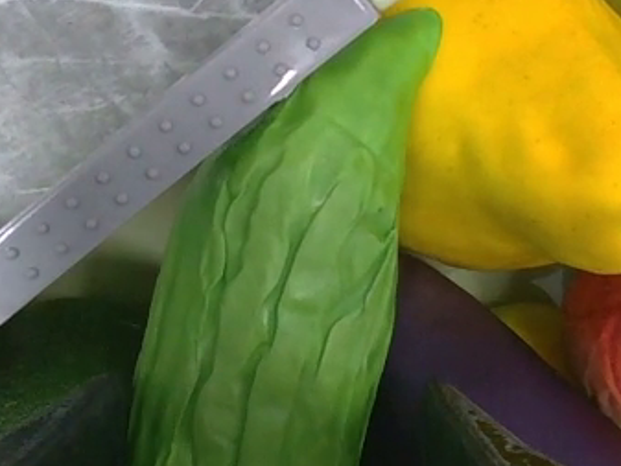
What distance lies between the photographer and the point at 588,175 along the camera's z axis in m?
0.133

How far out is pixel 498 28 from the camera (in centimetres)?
14.6

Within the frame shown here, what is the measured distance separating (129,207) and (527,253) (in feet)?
0.260

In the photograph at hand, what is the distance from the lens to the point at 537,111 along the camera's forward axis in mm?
138

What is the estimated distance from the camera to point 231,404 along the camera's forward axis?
127mm

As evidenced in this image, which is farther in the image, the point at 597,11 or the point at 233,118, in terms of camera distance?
the point at 597,11

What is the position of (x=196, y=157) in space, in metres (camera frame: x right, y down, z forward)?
(-0.018, -0.012, 0.127)

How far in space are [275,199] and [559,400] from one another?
0.249 feet

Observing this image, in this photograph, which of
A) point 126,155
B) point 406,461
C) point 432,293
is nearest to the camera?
point 126,155

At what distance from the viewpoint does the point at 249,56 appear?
12.4 cm

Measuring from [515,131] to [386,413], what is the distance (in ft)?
0.192

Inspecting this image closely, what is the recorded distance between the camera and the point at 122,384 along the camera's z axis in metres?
0.142

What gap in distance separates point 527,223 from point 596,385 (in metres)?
0.048

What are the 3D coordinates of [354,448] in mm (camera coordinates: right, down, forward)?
(8, 38, 138)

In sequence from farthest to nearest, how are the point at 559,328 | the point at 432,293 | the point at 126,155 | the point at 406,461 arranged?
the point at 559,328
the point at 432,293
the point at 406,461
the point at 126,155

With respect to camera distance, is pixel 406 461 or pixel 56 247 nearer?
pixel 56 247

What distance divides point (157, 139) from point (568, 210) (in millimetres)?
69

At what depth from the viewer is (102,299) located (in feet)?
0.687

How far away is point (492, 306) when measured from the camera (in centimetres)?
21.2

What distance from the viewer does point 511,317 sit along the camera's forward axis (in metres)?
0.200

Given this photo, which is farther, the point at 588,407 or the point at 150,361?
the point at 588,407

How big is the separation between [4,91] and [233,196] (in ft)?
0.317

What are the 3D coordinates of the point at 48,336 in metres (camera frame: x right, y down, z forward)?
(-0.058, 0.023, 0.174)
